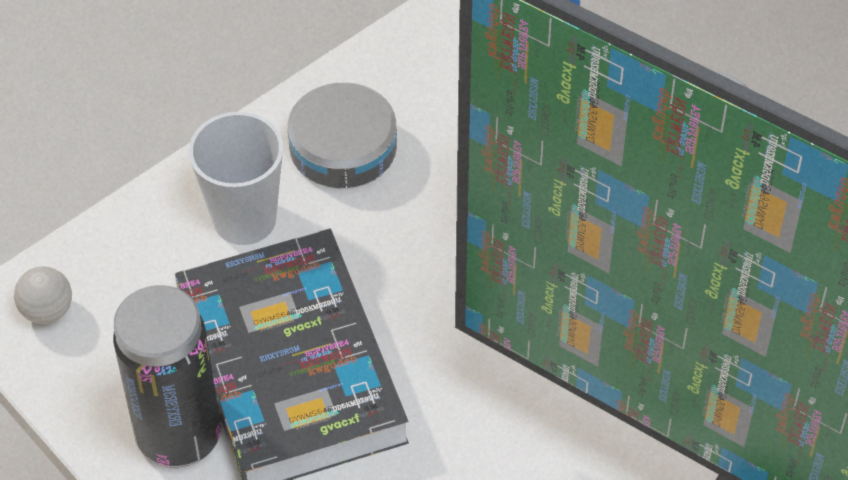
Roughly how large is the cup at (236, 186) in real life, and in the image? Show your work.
Actual size ≈ 10.4 cm
Endpoints: (236, 112), (236, 244)
Apparent size = 244 - 112 = 132 px
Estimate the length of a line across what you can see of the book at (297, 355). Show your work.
Actual size ≈ 12.0 cm
Endpoints: (215, 383), (372, 331)
Apparent size = √((372 - 215)² + (383 - 331)²) = 165 px
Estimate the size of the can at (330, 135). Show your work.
Actual size ≈ 8.4 cm
Endpoints: (288, 135), (396, 135)
Apparent size = 396 - 288 = 108 px
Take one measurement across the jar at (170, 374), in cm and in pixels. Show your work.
Actual size ≈ 6.0 cm
Endpoints: (123, 385), (211, 366)
Apparent size = √((211 - 123)² + (385 - 366)²) = 90 px
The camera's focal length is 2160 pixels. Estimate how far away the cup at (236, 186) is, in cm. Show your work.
Depth = focal length · actual size / apparent size = 2160 · 10.4 / 132 = 170.2 cm
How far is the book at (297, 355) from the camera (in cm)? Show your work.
Depth = focal length · actual size / apparent size = 2160 · 12.0 / 165 = 157.1 cm
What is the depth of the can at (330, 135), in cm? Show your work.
Depth = focal length · actual size / apparent size = 2160 · 8.4 / 108 = 168.0 cm
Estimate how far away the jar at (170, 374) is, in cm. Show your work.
Depth = focal length · actual size / apparent size = 2160 · 6.0 / 90 = 144.0 cm
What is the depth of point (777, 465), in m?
1.376
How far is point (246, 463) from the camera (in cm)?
150.5
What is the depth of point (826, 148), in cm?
112.2
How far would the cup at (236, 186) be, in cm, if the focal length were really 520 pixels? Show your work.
Depth = focal length · actual size / apparent size = 520 · 10.4 / 132 = 41.0 cm
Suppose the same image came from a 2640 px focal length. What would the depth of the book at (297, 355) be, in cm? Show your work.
Depth = focal length · actual size / apparent size = 2640 · 12.0 / 165 = 192.0 cm
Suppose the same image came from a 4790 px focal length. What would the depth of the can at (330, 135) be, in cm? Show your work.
Depth = focal length · actual size / apparent size = 4790 · 8.4 / 108 = 372.6 cm
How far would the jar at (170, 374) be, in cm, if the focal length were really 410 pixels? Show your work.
Depth = focal length · actual size / apparent size = 410 · 6.0 / 90 = 27.3 cm
